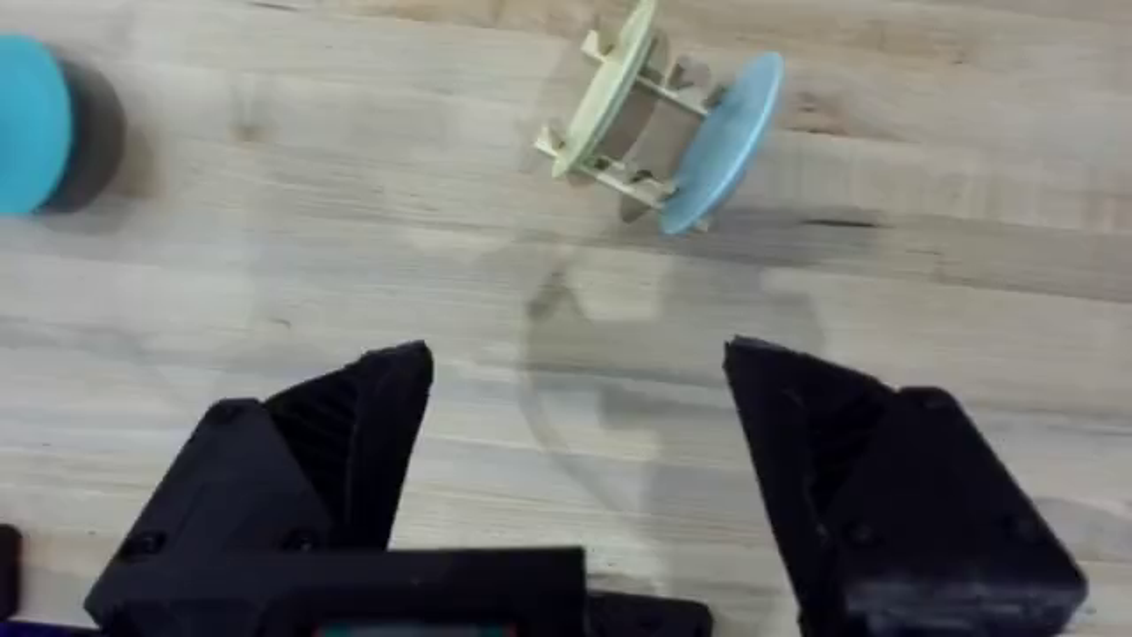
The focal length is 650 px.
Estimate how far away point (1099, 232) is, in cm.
43.8
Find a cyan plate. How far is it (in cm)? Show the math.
Position in the image: (726, 144)
Endpoints: (680, 232), (769, 54)
Size in pixels = sqrt((769 - 680)^2 + (232 - 54)^2) = 199 px
Real size: about 10.7 cm
Distance = focal length * real size / size in pixels = 650 * 10.7 / 199 = 34.9 cm
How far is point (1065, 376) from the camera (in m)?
0.45
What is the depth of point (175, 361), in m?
0.45
